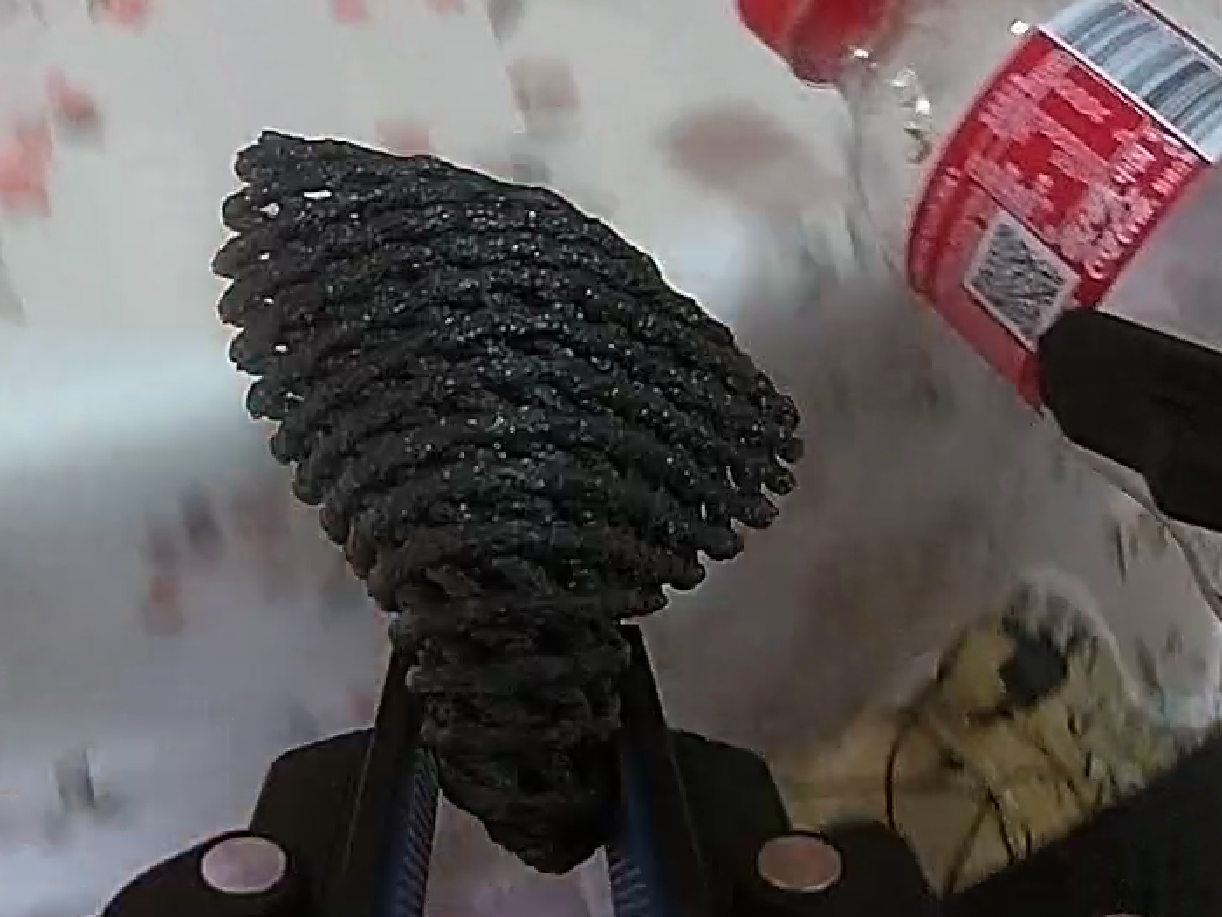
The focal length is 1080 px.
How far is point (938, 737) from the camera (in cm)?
89.5
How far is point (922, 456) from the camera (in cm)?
28.8
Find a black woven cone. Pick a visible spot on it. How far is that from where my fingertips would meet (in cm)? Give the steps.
Where the fingertips would meet: pixel (496, 680), depth ≈ 13.1 cm
Black woven cone: pixel (528, 441), depth ≈ 9.8 cm
Ahead = object depth - fingertip depth = 9.8 - 13.1 = -3.3 cm
Right of the fingertips ≈ 0.3 cm
Down from the fingertips ≈ -3.1 cm
Distance = √(ahead² + right² + down²) = √((-3.3)² + 0.3² + (-3.1)²) = 4.5 cm
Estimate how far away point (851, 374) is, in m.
0.240
